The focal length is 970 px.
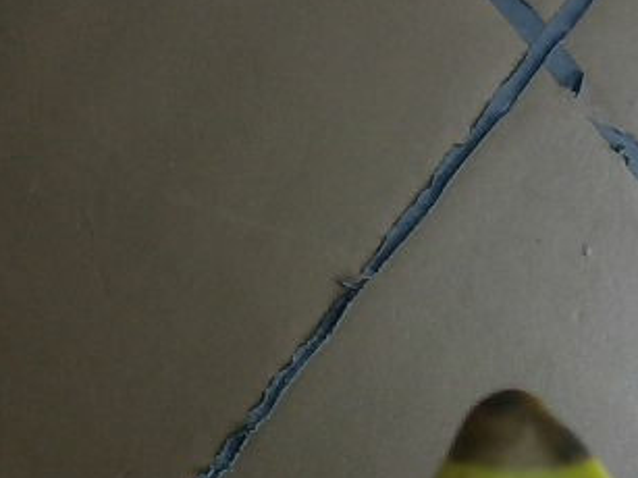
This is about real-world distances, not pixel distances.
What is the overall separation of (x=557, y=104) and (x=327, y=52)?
98 mm

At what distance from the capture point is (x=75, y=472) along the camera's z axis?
0.312 m

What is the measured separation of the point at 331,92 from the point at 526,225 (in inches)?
4.00

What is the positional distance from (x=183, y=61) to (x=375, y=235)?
9.1cm

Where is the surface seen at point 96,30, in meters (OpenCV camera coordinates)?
(-0.060, -0.057, 0.272)

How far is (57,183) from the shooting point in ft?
0.920

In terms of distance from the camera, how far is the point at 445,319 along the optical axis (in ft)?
1.183

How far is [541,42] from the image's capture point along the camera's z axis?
1.113 feet

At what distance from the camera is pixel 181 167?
29.5 centimetres

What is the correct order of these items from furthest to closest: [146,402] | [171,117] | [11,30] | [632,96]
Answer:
1. [632,96]
2. [146,402]
3. [171,117]
4. [11,30]

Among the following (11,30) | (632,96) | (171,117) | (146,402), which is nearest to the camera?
(11,30)

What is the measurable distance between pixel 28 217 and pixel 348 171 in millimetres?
101

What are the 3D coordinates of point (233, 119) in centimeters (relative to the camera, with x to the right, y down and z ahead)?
(-2.5, -3.6, 29.7)

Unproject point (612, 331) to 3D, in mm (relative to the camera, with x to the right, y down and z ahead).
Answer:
(125, 40, 405)

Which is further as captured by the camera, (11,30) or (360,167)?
(360,167)

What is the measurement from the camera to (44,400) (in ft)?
0.984

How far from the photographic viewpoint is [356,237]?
33.1cm

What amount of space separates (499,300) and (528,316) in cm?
1.8

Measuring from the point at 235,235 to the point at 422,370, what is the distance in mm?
99

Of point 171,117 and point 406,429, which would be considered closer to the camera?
point 171,117

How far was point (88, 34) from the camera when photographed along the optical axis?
0.271m

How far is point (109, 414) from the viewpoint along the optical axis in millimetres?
311
